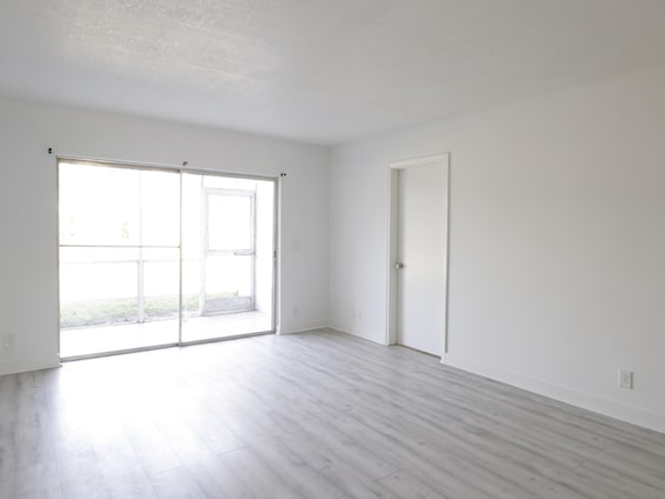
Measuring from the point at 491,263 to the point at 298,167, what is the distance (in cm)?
301

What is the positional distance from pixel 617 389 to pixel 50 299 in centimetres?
513

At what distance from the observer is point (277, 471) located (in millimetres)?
2542

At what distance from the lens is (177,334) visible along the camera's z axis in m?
5.63

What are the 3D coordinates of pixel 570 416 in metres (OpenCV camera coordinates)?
(1.82, 1.27, 3.33)

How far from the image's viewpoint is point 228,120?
194 inches

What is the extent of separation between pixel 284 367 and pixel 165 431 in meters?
1.59

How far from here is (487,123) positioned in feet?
13.8

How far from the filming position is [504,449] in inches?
111

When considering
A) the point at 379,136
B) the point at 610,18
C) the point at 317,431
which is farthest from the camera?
the point at 379,136

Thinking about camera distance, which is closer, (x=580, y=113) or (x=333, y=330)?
(x=580, y=113)

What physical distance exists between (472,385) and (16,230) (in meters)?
4.53

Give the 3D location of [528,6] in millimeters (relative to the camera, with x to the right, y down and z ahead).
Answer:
(1043, -1290, 2326)

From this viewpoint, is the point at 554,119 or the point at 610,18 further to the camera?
the point at 554,119

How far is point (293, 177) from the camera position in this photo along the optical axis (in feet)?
19.8

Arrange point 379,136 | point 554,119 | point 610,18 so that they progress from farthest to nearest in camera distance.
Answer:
point 379,136 > point 554,119 > point 610,18

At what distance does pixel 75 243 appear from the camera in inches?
202

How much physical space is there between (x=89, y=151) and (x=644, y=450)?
5.36m

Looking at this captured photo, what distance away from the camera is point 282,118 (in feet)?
15.6

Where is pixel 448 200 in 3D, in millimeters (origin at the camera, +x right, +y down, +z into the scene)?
(1212, -514, 4600)

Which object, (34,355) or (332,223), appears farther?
(332,223)

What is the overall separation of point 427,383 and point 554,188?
2.04 m

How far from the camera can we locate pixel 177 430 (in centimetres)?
307
